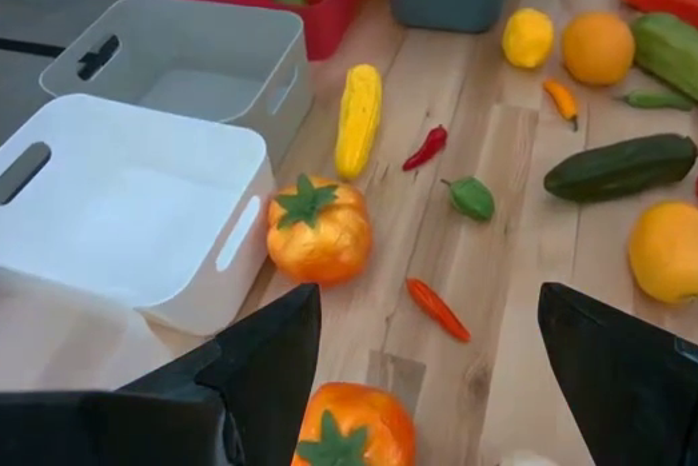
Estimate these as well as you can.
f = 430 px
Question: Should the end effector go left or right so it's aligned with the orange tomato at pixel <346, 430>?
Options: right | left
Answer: left

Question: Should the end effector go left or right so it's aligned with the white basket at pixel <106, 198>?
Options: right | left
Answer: left

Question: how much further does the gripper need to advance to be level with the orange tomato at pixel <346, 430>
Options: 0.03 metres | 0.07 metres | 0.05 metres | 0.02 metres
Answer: 0.07 metres

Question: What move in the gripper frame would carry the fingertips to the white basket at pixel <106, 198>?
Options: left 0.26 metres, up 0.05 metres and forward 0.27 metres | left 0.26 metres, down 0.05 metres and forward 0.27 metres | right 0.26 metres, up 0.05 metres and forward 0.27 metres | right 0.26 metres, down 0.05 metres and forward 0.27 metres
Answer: left 0.26 metres, down 0.05 metres and forward 0.27 metres

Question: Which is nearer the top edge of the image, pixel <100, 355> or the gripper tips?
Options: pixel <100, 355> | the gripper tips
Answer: the gripper tips

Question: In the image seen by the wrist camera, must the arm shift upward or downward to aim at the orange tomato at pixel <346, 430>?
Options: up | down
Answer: down

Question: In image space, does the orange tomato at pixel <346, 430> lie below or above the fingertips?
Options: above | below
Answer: below

